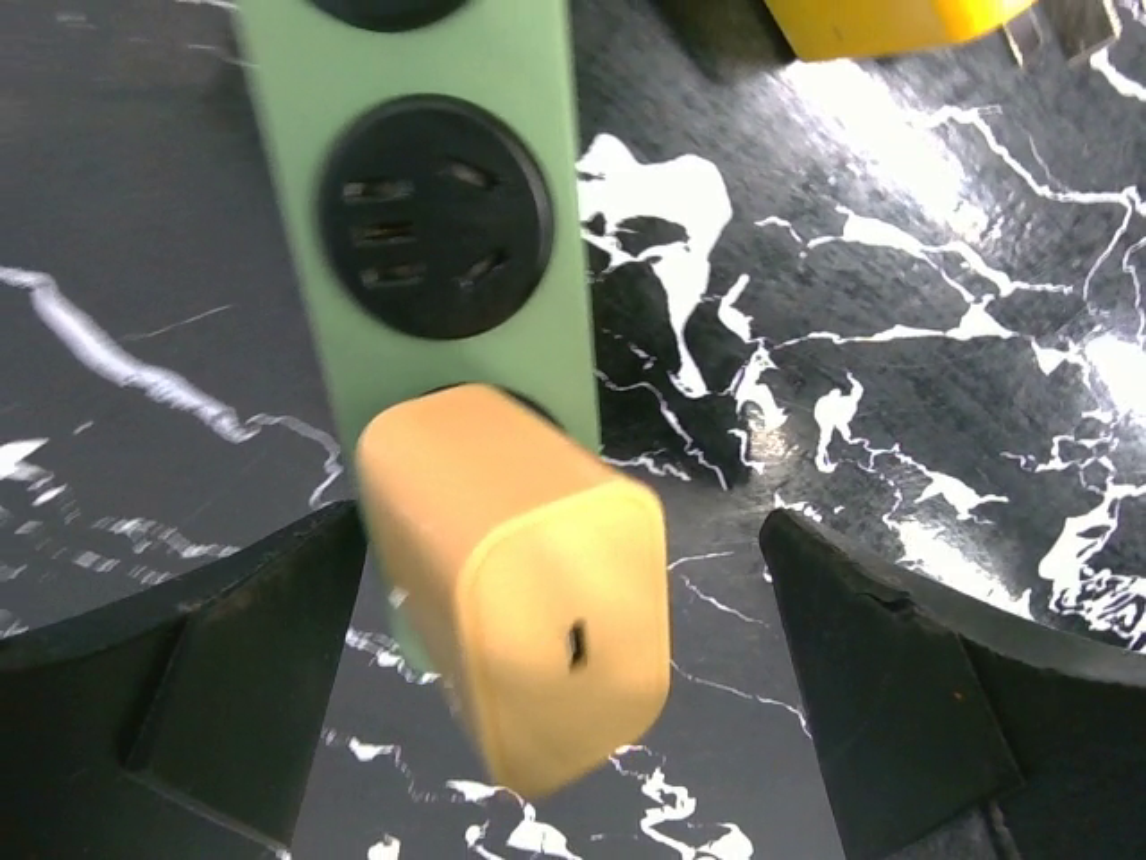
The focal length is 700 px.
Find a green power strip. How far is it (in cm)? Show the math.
Pixel: (498, 58)
Edges: (288, 235), (578, 214)
Span in the image = √((578 − 288)² + (235 − 214)²) = 291 px
Real span ≈ 4.4 cm
Depth = focal length × real span ÷ span in the image = 700 × 4.4 ÷ 291 = 10.6 cm
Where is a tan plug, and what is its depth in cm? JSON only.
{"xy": [523, 547], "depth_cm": 7.5}
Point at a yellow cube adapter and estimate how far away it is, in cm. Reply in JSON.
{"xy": [821, 27], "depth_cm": 10.3}
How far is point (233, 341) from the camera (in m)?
0.143
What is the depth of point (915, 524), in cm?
17.0
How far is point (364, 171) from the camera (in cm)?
10.1
